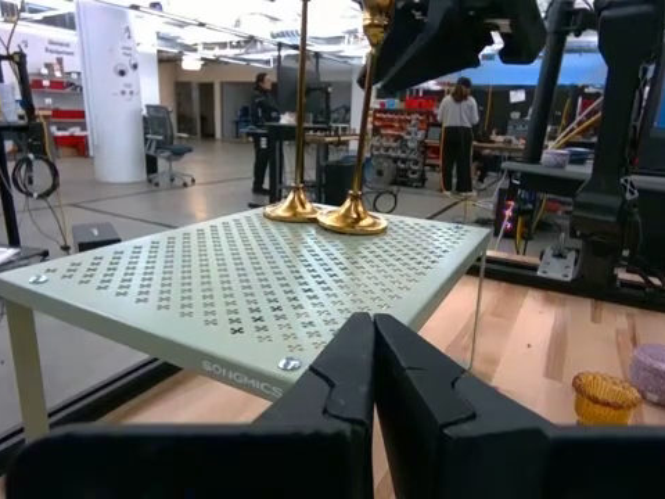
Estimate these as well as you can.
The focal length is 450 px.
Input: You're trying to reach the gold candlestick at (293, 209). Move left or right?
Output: Left.
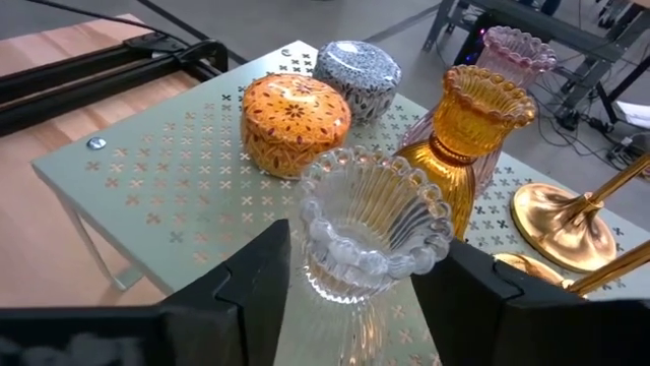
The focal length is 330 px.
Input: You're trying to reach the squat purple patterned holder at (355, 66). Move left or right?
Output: Right.
